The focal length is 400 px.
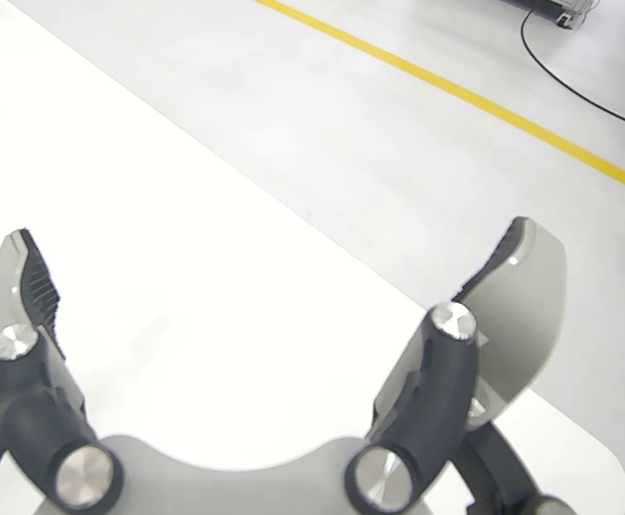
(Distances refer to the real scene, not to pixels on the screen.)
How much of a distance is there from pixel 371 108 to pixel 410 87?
271mm

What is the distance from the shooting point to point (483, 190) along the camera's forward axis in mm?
1419

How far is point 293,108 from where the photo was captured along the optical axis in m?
1.429

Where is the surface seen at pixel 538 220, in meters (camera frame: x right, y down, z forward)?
(0.751, -0.129, 1.399)

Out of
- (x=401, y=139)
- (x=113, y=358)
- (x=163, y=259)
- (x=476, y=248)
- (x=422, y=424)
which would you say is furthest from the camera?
(x=401, y=139)

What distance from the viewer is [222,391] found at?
0.316m

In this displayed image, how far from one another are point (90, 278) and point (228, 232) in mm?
134

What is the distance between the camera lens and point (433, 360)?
0.259ft

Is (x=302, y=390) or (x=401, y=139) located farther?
(x=401, y=139)

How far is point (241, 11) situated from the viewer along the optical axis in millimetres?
1705

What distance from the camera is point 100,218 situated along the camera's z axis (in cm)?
36.8

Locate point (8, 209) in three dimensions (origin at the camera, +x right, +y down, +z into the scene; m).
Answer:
(-0.299, -0.045, 0.350)

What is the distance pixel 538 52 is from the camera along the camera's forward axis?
81.72 inches

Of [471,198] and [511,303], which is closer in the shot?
[511,303]

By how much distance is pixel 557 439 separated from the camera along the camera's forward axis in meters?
0.349

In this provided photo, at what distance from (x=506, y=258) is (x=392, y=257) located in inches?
44.26

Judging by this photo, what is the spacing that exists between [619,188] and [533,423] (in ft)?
5.369

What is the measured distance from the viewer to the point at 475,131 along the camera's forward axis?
5.223 ft

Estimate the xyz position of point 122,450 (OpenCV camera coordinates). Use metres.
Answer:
(-0.030, 0.030, 0.063)

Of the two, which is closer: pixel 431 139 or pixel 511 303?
pixel 511 303

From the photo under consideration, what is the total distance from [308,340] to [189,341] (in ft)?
0.328

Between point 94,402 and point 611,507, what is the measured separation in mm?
395

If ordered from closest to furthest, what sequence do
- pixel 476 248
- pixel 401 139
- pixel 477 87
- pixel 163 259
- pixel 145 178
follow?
pixel 163 259 < pixel 145 178 < pixel 476 248 < pixel 401 139 < pixel 477 87
